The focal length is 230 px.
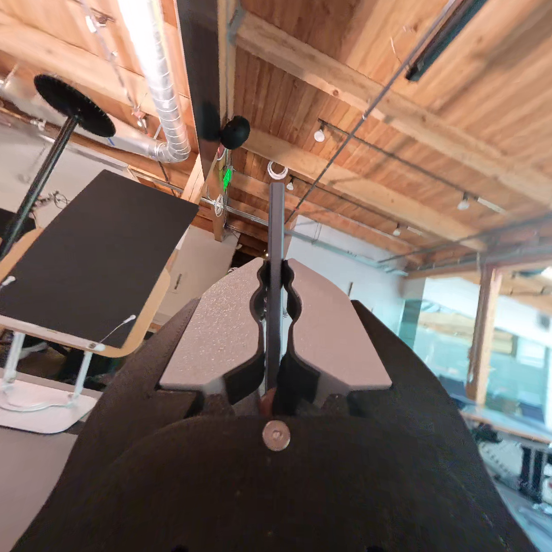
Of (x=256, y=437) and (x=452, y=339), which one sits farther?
(x=452, y=339)

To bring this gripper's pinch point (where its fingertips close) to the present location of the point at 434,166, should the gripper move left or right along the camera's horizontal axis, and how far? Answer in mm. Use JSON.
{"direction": "right", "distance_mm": 2013}

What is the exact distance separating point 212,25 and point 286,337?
237.9 centimetres

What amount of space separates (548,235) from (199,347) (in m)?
5.02

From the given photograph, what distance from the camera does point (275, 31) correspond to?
6.659 ft

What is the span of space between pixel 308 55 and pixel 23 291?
2688 mm

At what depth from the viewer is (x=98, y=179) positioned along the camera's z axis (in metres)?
0.65

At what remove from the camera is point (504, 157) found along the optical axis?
2473 millimetres

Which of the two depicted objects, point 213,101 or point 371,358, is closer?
point 371,358

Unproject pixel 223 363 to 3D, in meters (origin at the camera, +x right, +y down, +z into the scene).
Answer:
(-0.016, 0.026, 0.069)

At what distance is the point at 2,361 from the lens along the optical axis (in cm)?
164.9

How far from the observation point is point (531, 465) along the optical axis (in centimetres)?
258.9

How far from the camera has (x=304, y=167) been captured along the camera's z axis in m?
3.31

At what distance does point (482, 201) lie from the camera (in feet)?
10.43

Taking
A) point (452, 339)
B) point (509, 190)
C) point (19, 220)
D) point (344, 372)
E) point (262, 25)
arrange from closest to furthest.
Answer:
point (344, 372), point (19, 220), point (262, 25), point (509, 190), point (452, 339)

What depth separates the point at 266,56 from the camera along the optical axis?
6.694 ft

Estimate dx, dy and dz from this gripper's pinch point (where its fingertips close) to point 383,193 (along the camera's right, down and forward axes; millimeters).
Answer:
(1653, -1257, 3400)

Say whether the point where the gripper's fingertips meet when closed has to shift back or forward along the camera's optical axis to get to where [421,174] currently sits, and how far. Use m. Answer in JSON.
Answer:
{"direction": "forward", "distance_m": 2.971}

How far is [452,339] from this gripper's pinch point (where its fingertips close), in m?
6.25

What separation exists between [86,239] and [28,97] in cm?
402.4

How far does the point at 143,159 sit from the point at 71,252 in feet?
16.70

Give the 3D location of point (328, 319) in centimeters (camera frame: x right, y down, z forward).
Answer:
(1.9, 1.6, 8.5)

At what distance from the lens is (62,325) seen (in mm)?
491

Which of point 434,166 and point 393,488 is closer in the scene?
point 393,488

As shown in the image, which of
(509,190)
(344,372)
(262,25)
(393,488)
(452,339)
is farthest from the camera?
(452,339)

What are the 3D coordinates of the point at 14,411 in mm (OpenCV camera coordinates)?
(-511, 265, 452)

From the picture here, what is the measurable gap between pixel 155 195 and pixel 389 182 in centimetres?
363.2
